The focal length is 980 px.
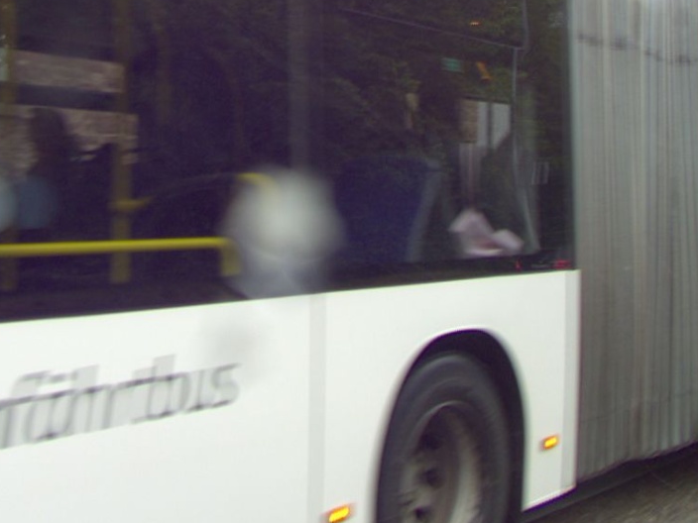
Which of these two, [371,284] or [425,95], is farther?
[425,95]

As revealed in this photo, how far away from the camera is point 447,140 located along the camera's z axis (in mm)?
3854

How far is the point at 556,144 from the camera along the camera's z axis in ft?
15.2

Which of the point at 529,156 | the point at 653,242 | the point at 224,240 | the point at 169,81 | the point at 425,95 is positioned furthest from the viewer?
the point at 653,242

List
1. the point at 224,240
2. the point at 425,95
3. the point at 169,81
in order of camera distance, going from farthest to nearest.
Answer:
the point at 169,81 → the point at 425,95 → the point at 224,240

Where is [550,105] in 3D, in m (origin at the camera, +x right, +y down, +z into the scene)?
(0.85, -0.65, 4.48)

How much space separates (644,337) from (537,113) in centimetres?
136

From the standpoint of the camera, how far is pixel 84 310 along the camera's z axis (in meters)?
4.47

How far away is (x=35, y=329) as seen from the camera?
4.62 metres

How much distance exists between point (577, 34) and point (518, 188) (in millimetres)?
718

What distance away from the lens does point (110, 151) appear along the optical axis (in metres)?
5.05

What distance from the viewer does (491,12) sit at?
468cm

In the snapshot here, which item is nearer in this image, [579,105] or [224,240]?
[224,240]

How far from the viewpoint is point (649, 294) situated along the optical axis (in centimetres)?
513

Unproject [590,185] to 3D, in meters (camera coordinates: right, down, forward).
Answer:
(1.04, -0.33, 4.66)

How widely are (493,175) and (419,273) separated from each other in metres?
1.11

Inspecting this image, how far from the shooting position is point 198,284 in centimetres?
382

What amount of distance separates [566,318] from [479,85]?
1078mm

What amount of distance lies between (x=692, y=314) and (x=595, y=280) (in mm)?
1023

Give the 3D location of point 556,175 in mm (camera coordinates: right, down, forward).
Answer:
(834, -347, 4317)

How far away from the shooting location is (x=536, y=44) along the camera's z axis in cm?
426

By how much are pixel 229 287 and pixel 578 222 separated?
1.59 m

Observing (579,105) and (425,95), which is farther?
(579,105)
